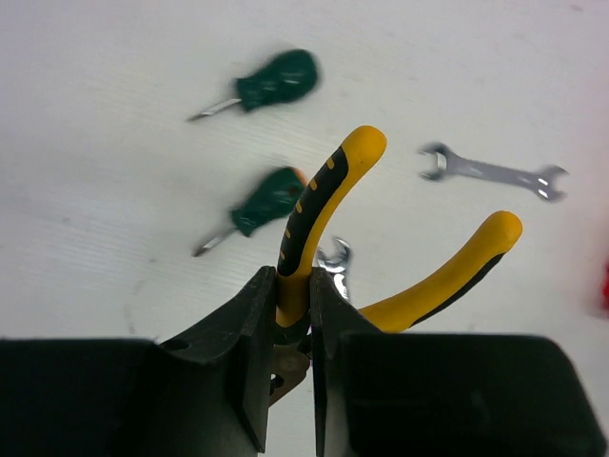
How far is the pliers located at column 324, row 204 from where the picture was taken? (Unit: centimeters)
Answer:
about 12.1 centimeters
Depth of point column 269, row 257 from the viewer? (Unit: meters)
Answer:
about 0.294 meters
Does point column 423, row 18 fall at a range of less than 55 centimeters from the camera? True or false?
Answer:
true
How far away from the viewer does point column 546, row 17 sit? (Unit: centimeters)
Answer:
about 33.6 centimeters
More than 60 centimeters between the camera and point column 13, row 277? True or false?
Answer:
false
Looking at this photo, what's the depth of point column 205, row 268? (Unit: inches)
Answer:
about 11.0 inches
